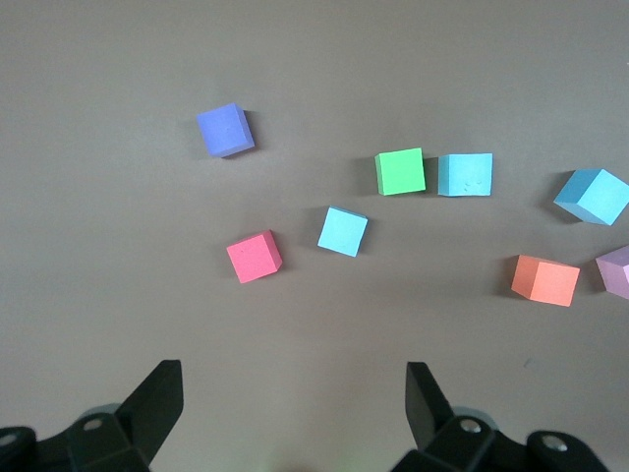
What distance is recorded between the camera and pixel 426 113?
592 mm

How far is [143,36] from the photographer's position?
23.30 inches

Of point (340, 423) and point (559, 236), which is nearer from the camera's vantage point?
point (559, 236)

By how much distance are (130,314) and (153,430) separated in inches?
23.84

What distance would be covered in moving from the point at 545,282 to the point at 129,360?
2.310 ft

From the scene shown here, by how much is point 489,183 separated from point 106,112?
0.61 metres

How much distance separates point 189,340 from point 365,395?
0.32m

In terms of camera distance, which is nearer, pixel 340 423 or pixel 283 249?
pixel 283 249

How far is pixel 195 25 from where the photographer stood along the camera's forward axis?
586 millimetres

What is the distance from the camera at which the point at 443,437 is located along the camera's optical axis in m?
0.10

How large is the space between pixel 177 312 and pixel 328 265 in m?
0.28

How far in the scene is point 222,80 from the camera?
0.60m

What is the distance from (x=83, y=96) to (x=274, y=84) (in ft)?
1.02

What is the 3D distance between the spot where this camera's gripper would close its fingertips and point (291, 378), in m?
0.54

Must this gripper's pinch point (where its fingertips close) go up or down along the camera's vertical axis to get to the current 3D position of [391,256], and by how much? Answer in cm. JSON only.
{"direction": "up", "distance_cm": 3.6}

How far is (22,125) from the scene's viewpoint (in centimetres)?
62.0

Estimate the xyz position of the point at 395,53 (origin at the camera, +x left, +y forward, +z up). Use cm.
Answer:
(-11.9, 58.0, 28.6)

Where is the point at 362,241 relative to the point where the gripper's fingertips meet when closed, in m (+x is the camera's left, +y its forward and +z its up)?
(-0.083, 0.463, 0.060)

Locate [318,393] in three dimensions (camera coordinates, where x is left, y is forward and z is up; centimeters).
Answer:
(-0.2, 67.3, -27.2)

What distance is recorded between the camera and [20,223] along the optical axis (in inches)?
25.41

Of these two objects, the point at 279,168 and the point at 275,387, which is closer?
the point at 279,168

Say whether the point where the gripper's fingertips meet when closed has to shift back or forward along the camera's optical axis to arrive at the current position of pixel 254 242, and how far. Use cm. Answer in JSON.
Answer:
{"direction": "forward", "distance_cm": 40.8}

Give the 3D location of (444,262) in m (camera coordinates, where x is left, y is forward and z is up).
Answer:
(-0.209, 0.627, -0.036)

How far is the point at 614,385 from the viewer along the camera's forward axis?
64.8 cm

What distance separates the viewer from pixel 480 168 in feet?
1.78
